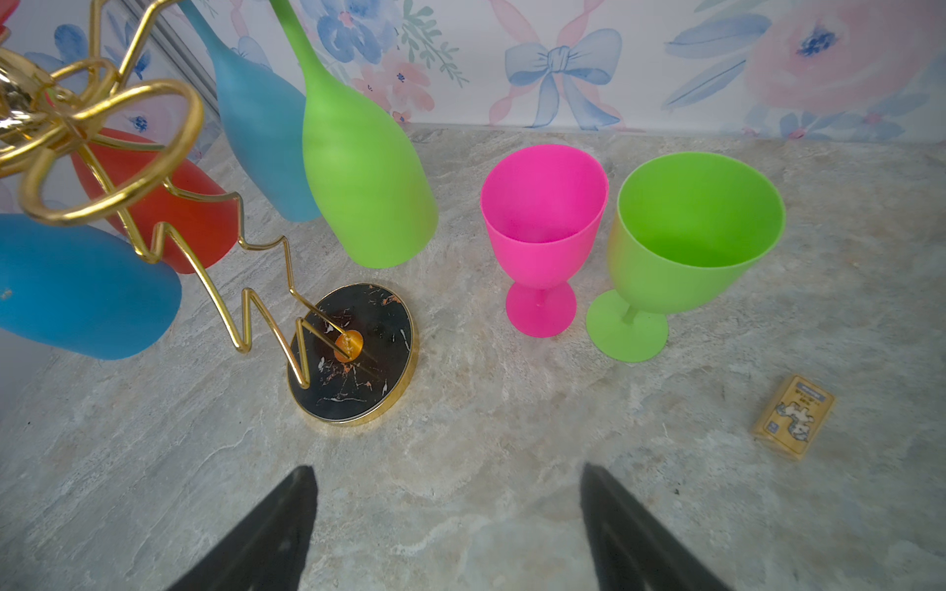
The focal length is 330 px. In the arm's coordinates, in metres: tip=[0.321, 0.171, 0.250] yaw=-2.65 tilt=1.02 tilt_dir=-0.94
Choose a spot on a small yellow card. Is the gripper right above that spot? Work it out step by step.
Small yellow card: at (790, 423)
Spot straight below the gripper: (501, 497)
Error right in the image: about 0.231 m
Error up in the image: about 0.044 m
Image right, in the arm's axes = (cos(yaw), sin(yaw)) = (cos(-2.65), sin(-2.65)) = (-0.882, -0.472)
Image up, in the arm's axes = (-sin(yaw), cos(yaw)) = (0.472, -0.882)
Move = error right * image right + error up * image up = 0.231 * (-0.882, -0.472) + 0.044 * (0.472, -0.882) = (-0.183, -0.148) m
New position = tip + move = (0.321, 0.171) + (-0.183, -0.148) = (0.138, 0.023) m
Distance to move = sqrt((-0.183)^2 + (-0.148)^2) = 0.235 m
Lined up (within 0.02 m)? 0.235 >= 0.02, so no
